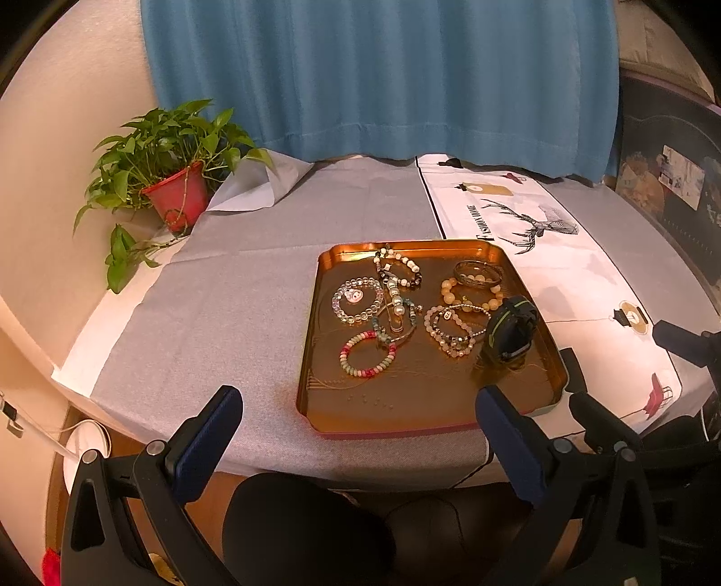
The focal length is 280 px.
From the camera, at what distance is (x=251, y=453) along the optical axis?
21.3cm

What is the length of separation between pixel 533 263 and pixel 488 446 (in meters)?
0.28

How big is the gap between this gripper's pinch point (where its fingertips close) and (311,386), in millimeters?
137

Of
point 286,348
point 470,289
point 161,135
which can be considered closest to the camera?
point 286,348

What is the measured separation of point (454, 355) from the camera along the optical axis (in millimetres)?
258

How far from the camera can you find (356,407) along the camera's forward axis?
0.23 metres

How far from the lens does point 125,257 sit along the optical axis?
43.5 cm

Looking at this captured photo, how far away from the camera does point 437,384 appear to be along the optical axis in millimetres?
241

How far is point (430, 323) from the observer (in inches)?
11.42

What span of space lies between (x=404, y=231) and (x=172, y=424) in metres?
0.42

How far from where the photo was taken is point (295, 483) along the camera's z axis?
0.22m

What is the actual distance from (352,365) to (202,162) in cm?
52.5

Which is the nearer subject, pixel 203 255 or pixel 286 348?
pixel 286 348

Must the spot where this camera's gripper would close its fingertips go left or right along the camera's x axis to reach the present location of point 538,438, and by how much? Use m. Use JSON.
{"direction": "right", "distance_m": 0.056}

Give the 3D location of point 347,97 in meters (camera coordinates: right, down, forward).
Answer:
(-0.027, -0.521, 0.550)

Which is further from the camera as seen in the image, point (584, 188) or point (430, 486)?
point (584, 188)

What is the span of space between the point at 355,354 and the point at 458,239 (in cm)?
25.0

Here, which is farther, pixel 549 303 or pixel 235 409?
pixel 549 303

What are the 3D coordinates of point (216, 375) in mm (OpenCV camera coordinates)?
(-156, 77, 269)

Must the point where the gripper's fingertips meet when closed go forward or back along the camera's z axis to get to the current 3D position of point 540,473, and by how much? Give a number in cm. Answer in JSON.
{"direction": "back", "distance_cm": 7.7}

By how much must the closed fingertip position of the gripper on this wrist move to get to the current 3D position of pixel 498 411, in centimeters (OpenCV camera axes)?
(5.1, 0.4, -4.3)

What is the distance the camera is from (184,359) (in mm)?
286

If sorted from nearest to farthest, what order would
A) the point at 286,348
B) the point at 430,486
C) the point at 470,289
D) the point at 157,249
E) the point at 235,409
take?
the point at 235,409, the point at 430,486, the point at 286,348, the point at 470,289, the point at 157,249

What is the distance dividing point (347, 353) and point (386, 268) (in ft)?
0.44

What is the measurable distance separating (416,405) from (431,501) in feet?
1.74

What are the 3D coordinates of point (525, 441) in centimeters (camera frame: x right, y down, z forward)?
(5.1, 4.2, 6.6)

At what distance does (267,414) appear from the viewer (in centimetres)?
23.5
